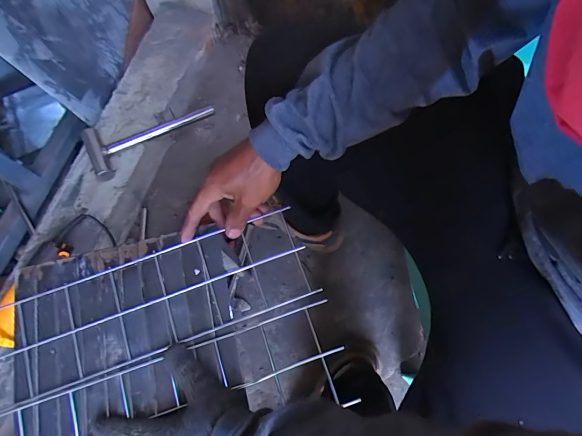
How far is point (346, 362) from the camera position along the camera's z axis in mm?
672

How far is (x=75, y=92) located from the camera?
34.19 inches

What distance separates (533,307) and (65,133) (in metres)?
1.245

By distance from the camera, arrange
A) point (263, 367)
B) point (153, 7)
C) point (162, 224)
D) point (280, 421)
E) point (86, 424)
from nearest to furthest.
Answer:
point (280, 421) → point (86, 424) → point (263, 367) → point (162, 224) → point (153, 7)

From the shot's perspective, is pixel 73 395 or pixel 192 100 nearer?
pixel 73 395

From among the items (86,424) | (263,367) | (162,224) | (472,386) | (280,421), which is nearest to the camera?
(280,421)

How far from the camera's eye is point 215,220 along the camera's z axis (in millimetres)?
465

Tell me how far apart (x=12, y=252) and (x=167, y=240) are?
2.633 ft

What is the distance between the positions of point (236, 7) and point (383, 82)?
79.5 cm

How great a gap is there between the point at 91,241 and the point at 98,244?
0.050 feet

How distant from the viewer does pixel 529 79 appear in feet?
0.962

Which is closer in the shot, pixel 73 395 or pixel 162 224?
pixel 73 395

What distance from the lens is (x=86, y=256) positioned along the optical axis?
446 mm

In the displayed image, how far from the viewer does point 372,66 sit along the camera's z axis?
1.091 feet

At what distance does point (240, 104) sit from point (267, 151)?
27.39 inches

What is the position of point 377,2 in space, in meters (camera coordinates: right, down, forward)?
(0.193, -0.478, 0.795)

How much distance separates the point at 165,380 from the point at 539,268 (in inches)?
15.87

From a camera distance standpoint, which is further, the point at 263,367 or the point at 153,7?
the point at 153,7

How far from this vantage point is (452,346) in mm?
353

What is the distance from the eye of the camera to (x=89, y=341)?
414 millimetres

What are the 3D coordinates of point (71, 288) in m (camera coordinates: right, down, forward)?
(-0.267, 0.085, 0.435)

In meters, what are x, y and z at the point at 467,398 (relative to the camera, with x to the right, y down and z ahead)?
(0.163, 0.167, 0.331)

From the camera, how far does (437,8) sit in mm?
304
